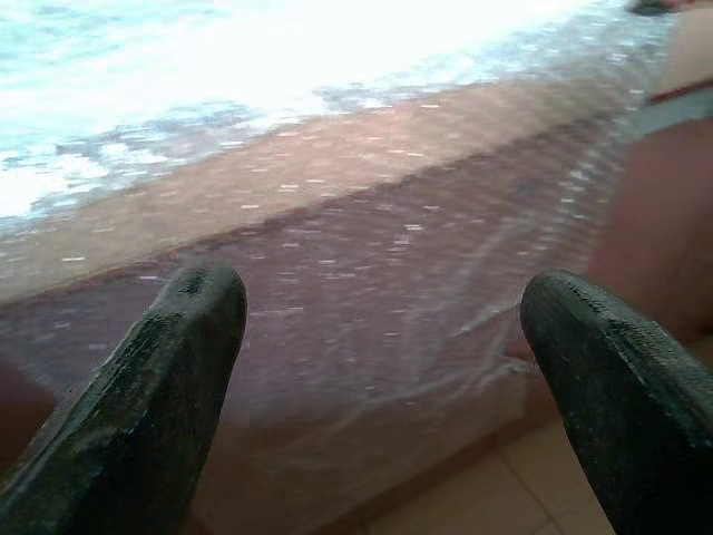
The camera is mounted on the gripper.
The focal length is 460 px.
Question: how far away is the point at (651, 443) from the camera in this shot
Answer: The camera is 2.5 inches from the point at (651, 443).

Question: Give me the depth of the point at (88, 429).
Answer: Somewhere near 2.2 inches.

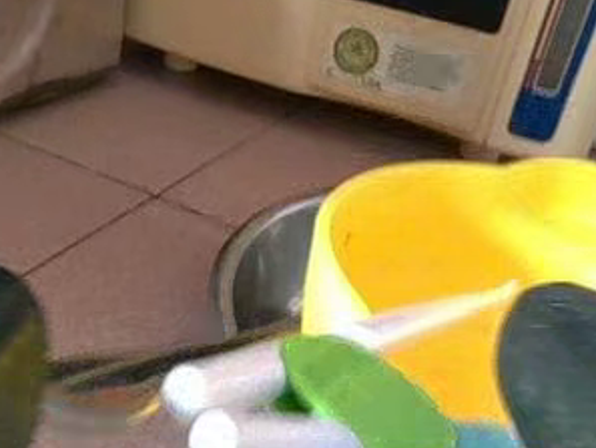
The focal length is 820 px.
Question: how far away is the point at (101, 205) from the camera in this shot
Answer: The camera is 11.4 inches from the point at (101, 205).

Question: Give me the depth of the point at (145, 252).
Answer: Somewhere near 10.6 inches.

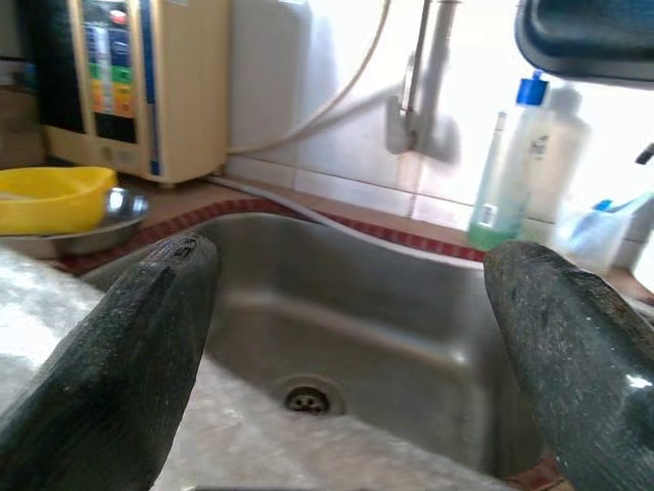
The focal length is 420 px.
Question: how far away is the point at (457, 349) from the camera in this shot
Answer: The camera is 20.5 inches from the point at (457, 349).

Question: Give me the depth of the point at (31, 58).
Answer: Somewhere near 21.7 inches.

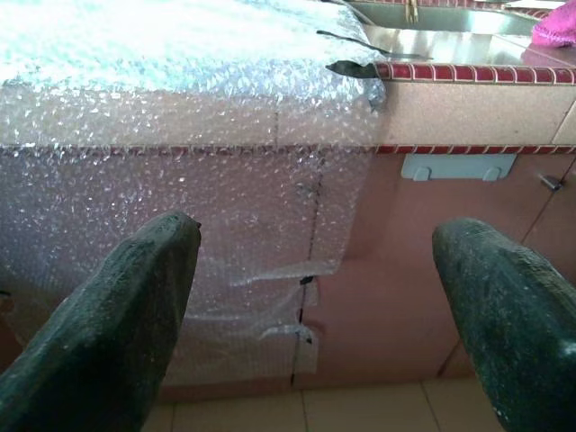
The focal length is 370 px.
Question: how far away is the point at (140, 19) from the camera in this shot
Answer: The camera is 12.0 inches from the point at (140, 19).

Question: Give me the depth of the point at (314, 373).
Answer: Somewhere near 31.0 inches.

